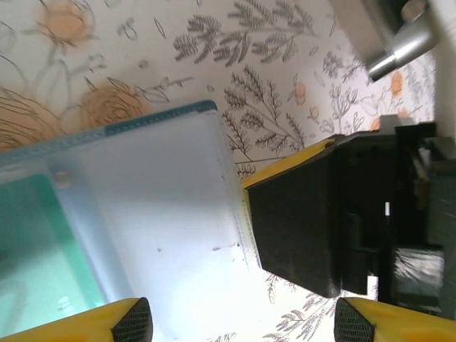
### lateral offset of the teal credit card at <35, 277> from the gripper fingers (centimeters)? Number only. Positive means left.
7.5

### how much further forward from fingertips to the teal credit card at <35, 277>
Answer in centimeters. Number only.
1.9

